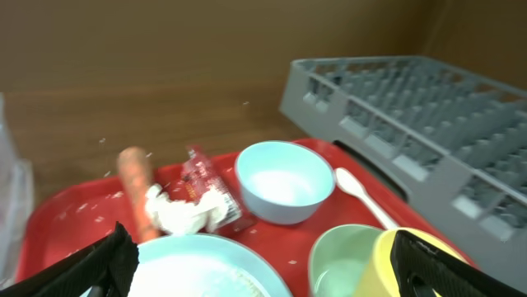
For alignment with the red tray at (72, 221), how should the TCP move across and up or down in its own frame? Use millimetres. Left 199 millimetres, down 116 millimetres.
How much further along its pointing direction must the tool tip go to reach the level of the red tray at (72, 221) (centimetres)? 14.3 centimetres.
